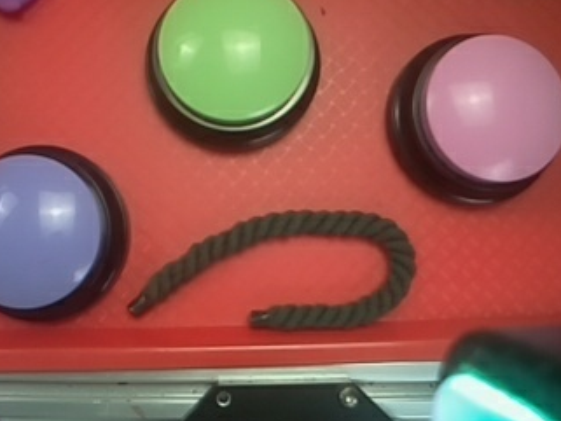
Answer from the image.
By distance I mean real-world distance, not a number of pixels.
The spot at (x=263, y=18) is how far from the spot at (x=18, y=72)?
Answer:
Around 131 millimetres
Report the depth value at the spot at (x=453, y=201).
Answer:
Around 307 millimetres
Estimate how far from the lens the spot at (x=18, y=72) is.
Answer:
Around 289 millimetres
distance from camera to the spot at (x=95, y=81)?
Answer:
Around 293 millimetres
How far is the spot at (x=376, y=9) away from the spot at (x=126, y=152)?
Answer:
Around 153 millimetres
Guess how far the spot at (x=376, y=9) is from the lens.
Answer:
Around 312 millimetres
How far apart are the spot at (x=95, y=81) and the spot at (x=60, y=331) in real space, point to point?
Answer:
Around 130 millimetres
